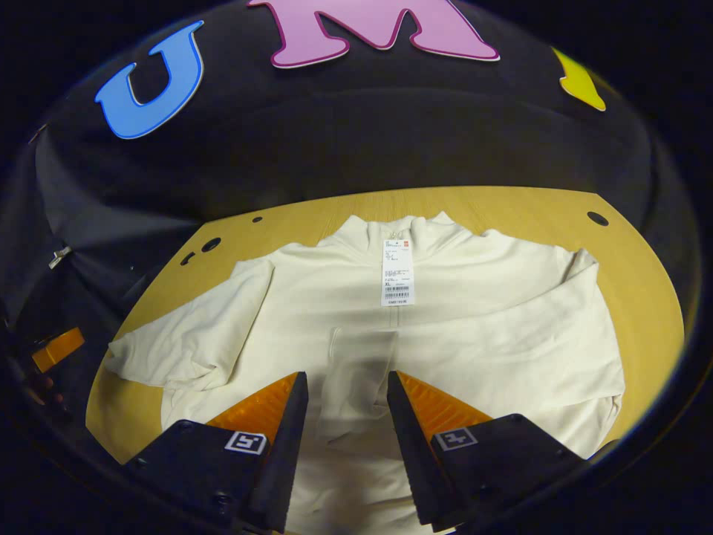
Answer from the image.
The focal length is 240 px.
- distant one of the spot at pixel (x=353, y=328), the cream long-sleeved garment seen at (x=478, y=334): The spot at pixel (x=353, y=328).
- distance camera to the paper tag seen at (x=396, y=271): 293 mm.
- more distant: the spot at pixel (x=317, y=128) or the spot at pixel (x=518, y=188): The spot at pixel (x=518, y=188).
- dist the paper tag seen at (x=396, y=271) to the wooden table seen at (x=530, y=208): 329 mm.
